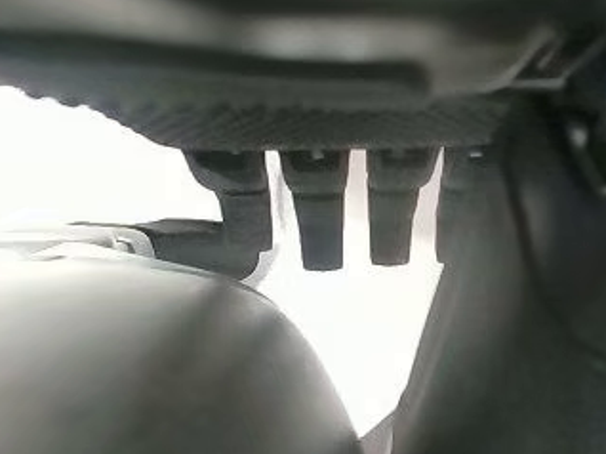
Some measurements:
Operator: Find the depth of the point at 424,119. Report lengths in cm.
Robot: 7 centimetres.
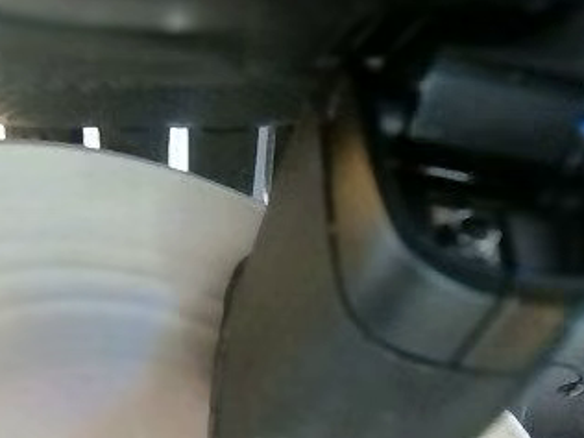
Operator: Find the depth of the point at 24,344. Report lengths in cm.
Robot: 10 centimetres.
